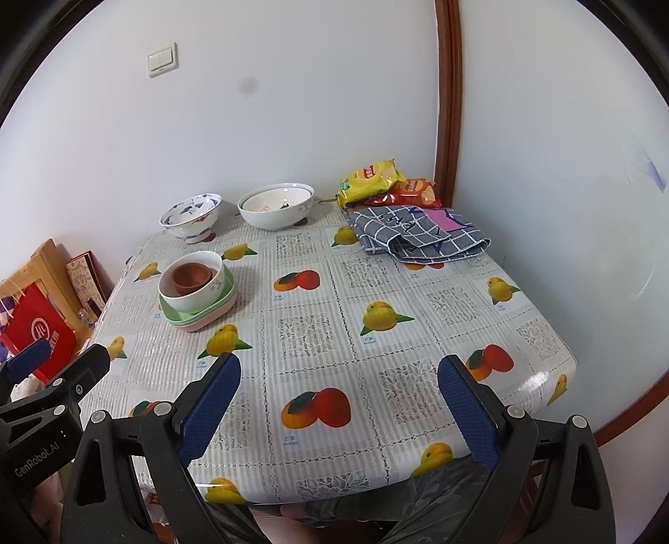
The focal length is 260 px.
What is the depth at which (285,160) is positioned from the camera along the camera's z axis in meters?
0.655

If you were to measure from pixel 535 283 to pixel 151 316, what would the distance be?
2.759 feet

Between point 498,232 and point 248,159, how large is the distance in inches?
28.26

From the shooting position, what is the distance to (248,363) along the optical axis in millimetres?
331

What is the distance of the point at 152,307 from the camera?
0.412 m

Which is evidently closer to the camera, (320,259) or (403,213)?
(320,259)

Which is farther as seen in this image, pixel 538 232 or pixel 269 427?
pixel 538 232

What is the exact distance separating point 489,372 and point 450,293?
0.528 ft

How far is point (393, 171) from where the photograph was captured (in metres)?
0.591

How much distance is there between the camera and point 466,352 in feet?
1.085

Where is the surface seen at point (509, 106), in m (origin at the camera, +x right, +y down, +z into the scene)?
(0.412, -0.433, 0.406)

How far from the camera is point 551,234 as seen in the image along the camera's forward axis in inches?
16.42

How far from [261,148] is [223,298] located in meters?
0.468

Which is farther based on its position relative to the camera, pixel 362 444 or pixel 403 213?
pixel 403 213

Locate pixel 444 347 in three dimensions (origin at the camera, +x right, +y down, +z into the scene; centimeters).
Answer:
(15.0, 8.8, 34.1)

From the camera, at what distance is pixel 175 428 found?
0.060 meters

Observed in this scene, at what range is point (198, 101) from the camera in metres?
0.481

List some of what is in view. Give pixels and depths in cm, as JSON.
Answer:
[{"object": "tablecloth", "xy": [368, 331], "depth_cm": 36.9}]
